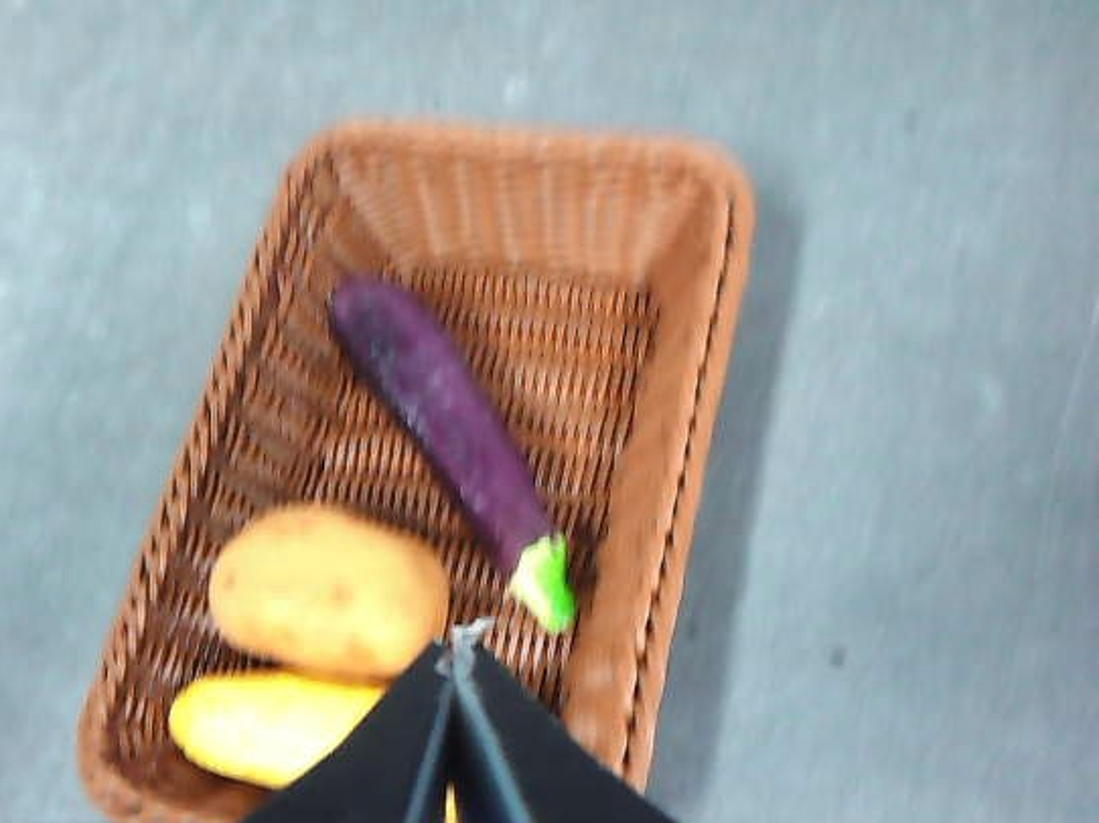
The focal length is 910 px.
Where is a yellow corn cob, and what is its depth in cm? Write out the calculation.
Position in the image: (270, 724)
Edges: (261, 787), (282, 669)
Size in the image = √((282 - 261)² + (787 - 669)²) = 120 px
Real size ≈ 4.0 cm
Depth = focal length · real size / size in the image = 910 · 4.0 / 120 = 30.3 cm
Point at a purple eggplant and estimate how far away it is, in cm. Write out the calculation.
Position in the image: (447, 420)
Edges: (353, 279), (573, 600)
Size in the image = √((573 - 353)² + (600 - 279)²) = 389 px
Real size ≈ 15.8 cm
Depth = focal length · real size / size in the image = 910 · 15.8 / 389 = 37.0 cm
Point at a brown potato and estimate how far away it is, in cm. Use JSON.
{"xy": [329, 590], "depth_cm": 31.1}
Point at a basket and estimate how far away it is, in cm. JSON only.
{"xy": [692, 446], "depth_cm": 31.2}
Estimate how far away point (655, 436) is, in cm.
33.7
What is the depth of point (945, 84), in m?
0.41
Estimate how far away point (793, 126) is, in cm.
42.3
